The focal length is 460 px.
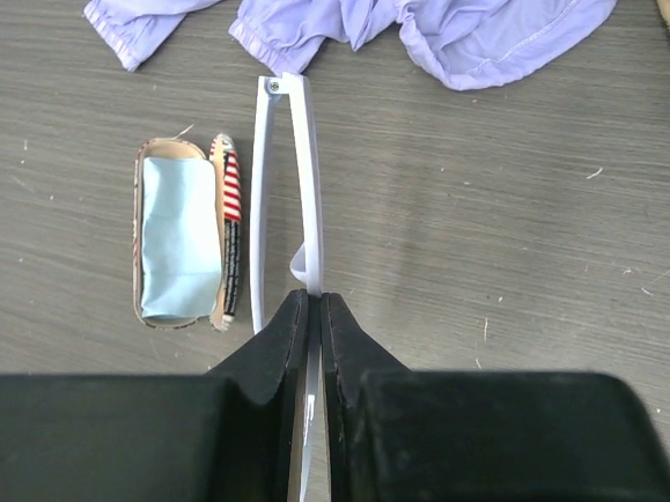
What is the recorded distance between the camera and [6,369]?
452 millimetres

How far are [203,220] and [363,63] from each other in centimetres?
18.8

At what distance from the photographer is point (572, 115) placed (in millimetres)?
334

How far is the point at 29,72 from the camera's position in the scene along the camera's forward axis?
18.13 inches

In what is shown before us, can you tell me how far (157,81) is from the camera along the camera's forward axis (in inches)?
16.57

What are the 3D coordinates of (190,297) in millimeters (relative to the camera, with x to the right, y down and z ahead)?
(-120, 39, 372)

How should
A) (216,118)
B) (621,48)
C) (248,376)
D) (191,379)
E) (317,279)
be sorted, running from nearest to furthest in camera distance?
(191,379) → (248,376) → (317,279) → (621,48) → (216,118)

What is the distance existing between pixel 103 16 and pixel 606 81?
1.430 feet

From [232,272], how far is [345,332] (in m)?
0.249

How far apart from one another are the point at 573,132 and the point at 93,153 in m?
0.424

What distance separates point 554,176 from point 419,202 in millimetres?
99

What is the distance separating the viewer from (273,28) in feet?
1.202

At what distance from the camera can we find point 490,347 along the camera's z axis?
34.2 centimetres

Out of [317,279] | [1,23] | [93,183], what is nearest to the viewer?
[317,279]

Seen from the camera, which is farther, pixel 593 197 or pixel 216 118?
pixel 216 118

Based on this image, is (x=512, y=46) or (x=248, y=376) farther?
(x=512, y=46)

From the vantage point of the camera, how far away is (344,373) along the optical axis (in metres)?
0.081

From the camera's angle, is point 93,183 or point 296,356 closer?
point 296,356

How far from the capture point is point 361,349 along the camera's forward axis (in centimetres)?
9.4

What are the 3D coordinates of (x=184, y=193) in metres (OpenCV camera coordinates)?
(-0.130, -0.049, 0.387)

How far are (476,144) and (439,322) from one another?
13.9 cm

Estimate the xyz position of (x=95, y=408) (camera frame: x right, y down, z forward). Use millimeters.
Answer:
(-17, 12, 32)

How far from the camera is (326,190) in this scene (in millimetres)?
377
